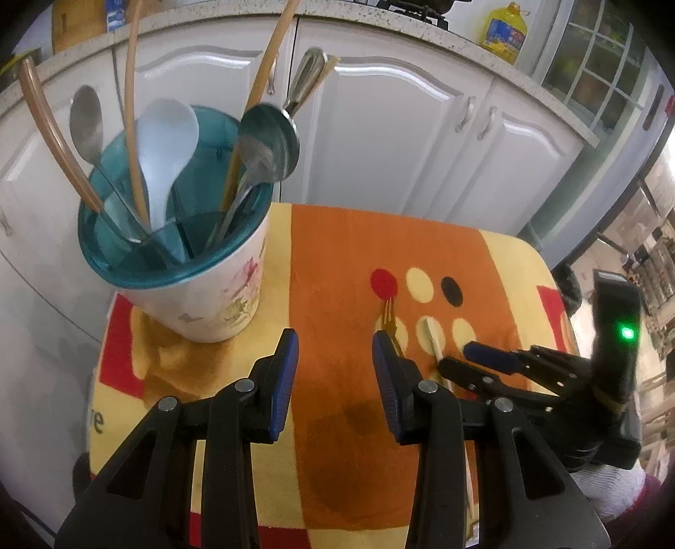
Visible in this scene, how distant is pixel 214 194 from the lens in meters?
0.17

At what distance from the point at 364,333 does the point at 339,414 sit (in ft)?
0.24

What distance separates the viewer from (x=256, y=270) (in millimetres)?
152

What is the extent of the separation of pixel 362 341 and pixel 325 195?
0.57 meters

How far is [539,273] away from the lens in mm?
317

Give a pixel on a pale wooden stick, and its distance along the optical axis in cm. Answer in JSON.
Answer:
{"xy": [434, 342], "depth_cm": 22.5}

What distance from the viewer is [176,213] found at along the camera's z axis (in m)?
0.15

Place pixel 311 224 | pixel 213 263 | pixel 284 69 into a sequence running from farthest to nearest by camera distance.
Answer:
1. pixel 284 69
2. pixel 311 224
3. pixel 213 263

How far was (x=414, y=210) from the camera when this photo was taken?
761 mm

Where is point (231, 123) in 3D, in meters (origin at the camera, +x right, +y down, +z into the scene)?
(-0.065, -0.097, 0.136)

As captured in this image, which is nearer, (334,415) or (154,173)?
(154,173)

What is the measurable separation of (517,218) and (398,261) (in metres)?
0.81

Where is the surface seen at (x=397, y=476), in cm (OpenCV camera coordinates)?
(5.0, 15.6, 15.4)

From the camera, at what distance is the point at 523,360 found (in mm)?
165

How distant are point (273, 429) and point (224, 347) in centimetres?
14.2

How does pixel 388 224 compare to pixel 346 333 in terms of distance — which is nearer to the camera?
pixel 346 333

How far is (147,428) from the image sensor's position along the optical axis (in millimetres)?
54

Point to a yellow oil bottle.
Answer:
(504,31)

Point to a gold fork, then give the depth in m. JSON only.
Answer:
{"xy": [390, 317], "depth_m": 0.232}

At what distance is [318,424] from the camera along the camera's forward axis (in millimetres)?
172
